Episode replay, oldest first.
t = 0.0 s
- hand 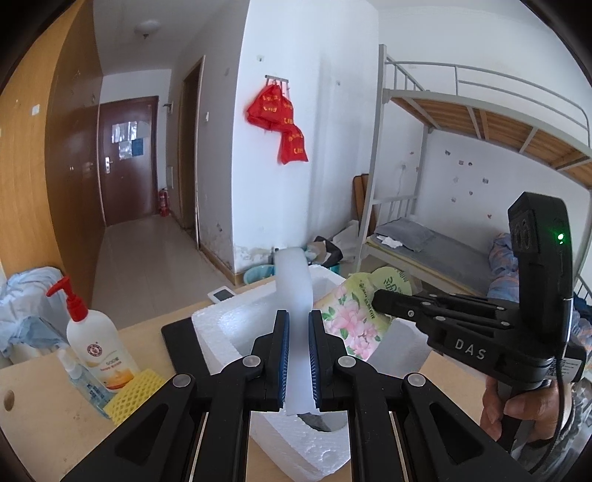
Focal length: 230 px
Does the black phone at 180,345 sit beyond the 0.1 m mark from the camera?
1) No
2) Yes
2) Yes
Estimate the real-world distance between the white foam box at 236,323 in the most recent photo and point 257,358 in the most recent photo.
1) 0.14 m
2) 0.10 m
1) 0.14 m
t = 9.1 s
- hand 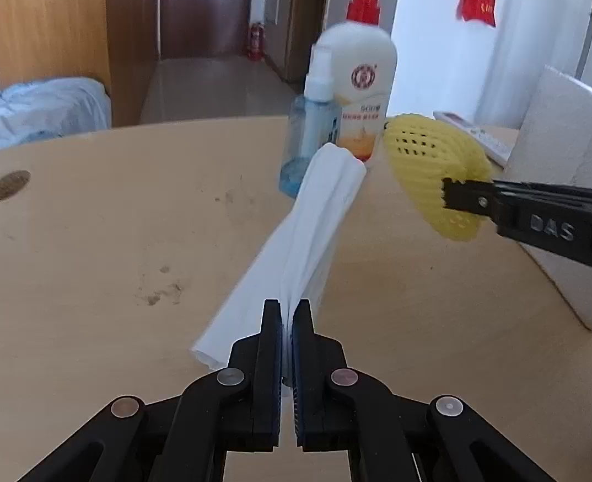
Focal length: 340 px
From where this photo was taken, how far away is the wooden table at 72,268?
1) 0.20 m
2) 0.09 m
1) 0.20 m
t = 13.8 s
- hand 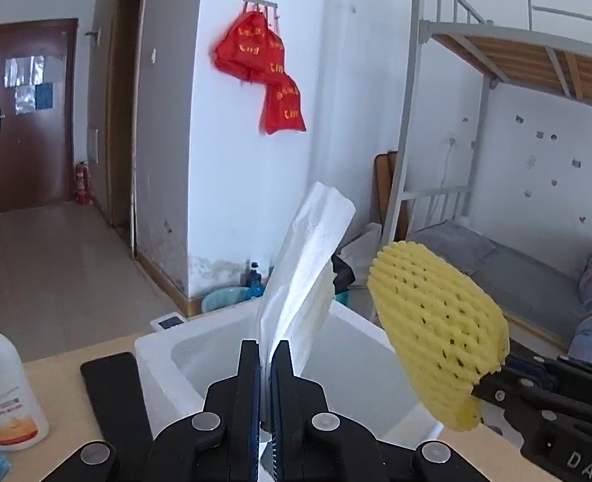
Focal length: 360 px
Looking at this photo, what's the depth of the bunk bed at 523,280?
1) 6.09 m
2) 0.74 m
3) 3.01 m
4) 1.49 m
4) 1.49 m
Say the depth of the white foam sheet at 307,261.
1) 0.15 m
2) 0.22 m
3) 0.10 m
1) 0.15 m
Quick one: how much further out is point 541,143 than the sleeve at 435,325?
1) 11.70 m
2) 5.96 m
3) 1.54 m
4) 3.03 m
3) 1.54 m
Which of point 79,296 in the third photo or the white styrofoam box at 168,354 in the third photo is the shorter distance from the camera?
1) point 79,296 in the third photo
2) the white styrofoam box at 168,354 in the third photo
2) the white styrofoam box at 168,354 in the third photo
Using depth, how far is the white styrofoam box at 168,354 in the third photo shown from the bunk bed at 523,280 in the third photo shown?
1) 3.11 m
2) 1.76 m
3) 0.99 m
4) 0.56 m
2) 1.76 m
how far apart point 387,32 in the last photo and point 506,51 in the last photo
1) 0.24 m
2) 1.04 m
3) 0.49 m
2) 1.04 m
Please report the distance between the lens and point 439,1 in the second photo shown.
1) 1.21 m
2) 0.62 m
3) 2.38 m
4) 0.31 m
1) 1.21 m
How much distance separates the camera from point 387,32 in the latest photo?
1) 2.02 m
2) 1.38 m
1) 2.02 m
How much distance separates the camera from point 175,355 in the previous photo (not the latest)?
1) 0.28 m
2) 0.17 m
2) 0.17 m
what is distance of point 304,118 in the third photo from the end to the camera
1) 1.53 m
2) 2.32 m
1) 1.53 m
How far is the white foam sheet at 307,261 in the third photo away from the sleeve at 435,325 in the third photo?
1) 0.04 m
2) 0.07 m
2) 0.07 m
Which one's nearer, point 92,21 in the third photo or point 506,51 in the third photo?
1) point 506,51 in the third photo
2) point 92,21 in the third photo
1) point 506,51 in the third photo
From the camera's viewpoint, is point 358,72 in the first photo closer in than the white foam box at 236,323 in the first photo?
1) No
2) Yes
1) No
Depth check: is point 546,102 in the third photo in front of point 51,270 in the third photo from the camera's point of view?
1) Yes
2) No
1) Yes
